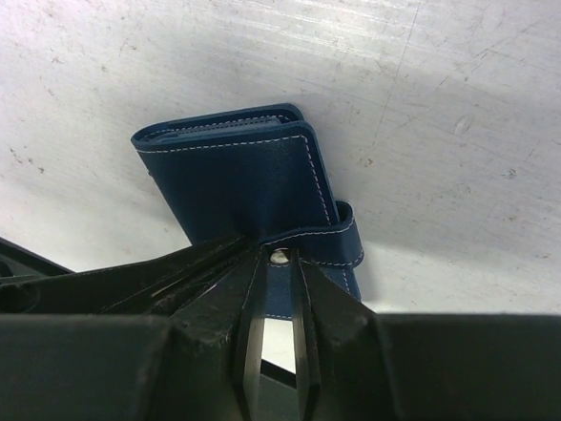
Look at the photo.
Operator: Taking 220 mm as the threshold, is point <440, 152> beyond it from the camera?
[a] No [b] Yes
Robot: [a]
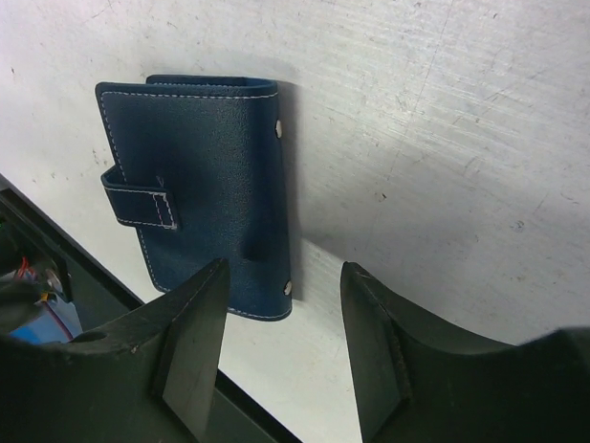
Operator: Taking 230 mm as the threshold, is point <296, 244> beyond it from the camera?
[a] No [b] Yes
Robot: [a]
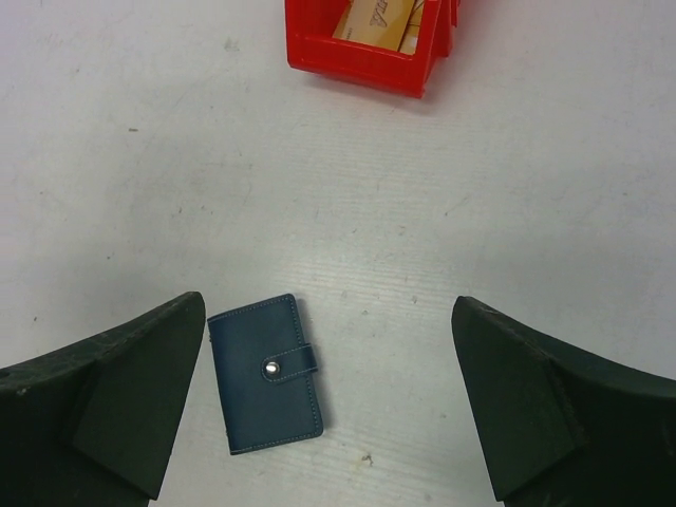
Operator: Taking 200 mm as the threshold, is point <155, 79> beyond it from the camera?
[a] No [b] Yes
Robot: [b]
